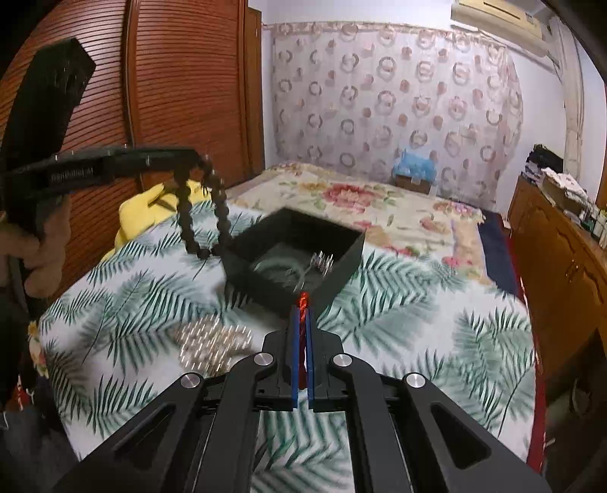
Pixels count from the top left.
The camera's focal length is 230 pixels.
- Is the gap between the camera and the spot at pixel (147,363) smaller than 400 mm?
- Yep.
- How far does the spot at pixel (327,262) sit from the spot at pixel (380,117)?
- Around 1913 mm.
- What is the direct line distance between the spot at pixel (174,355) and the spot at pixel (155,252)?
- Around 221 mm.
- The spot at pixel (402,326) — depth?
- Around 232 mm.
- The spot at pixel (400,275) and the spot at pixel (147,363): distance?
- Around 328 mm.
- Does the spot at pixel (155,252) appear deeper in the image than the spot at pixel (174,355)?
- Yep.
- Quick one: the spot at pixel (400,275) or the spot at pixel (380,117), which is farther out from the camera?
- The spot at pixel (380,117).
